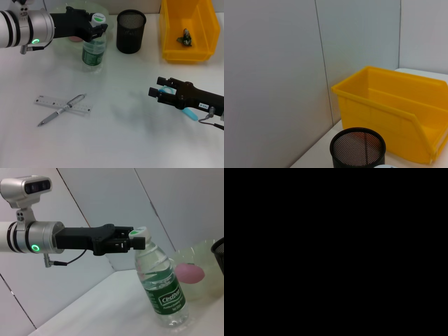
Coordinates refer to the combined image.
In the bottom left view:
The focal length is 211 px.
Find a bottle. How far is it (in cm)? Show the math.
Location: (162, 291)
Edges: (136, 229), (179, 324)
Size in the image = √((179 - 136)² + (324 - 229)²) = 104 px
Real size ≈ 18.4 cm
Distance = focal length · real size / size in the image = 211 · 18.4 / 104 = 37.3 cm
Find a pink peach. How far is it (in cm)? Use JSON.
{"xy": [190, 273], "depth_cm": 46.1}
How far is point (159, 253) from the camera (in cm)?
36.0
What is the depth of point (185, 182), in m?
0.51
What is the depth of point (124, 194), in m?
0.68
